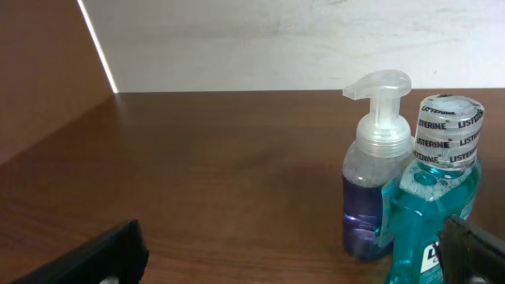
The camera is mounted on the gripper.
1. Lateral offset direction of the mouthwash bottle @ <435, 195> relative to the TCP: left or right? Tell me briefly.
It's right for the mouthwash bottle @ <435, 195>.
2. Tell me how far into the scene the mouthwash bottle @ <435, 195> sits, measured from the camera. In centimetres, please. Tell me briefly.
Roughly 16.2 cm.
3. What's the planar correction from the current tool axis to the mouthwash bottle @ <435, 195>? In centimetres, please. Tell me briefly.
Go 7.6 cm right and 3.2 cm down.
